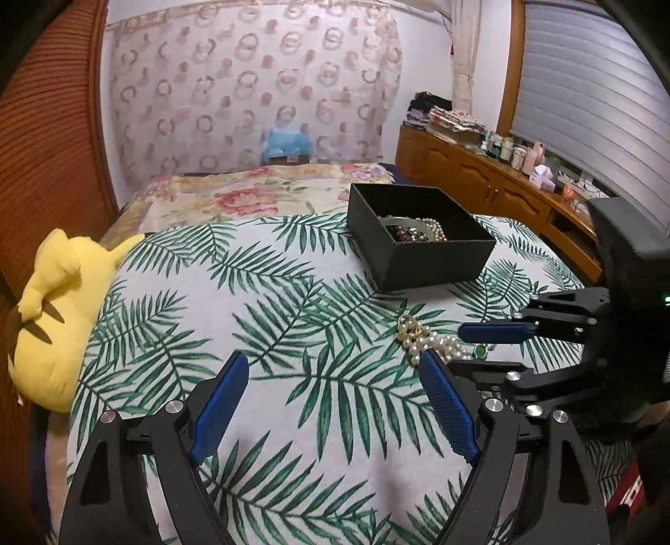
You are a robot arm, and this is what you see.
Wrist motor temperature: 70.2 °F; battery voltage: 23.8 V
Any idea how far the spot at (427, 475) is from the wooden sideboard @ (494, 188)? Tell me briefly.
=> Around 155.1 centimetres.
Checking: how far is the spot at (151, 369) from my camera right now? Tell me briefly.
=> 15.6 centimetres or so.
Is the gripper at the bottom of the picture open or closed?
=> It is open.
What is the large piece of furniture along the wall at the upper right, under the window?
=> It is a wooden cabinet with a long countertop.
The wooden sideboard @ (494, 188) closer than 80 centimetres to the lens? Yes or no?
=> no
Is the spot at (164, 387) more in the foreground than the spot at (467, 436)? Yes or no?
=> no
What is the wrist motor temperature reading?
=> The wrist motor temperature is 70.2 °F.
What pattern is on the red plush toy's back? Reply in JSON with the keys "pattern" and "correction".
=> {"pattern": "dark stripes", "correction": "The plush toy is yellow, not red."}
